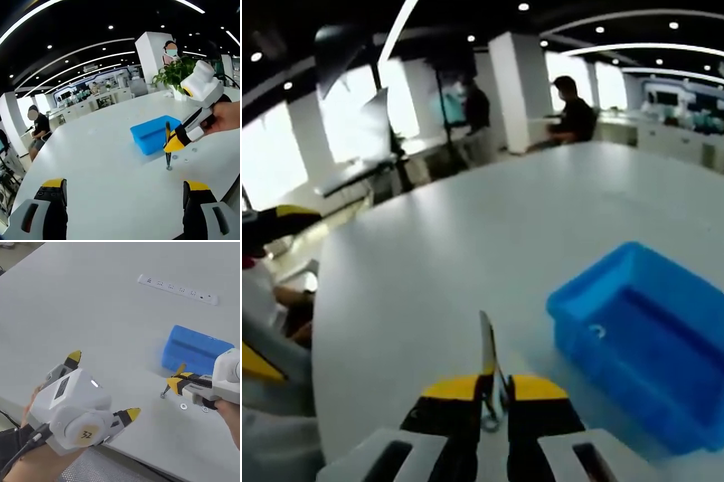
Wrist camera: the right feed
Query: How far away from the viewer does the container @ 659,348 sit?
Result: 0.149 m.
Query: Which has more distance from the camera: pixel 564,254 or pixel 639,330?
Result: Pixel 564,254, it's more distant.
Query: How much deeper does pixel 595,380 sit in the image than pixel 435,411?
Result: 0.080 m more distance.
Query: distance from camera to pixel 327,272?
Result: Close to 0.381 m.
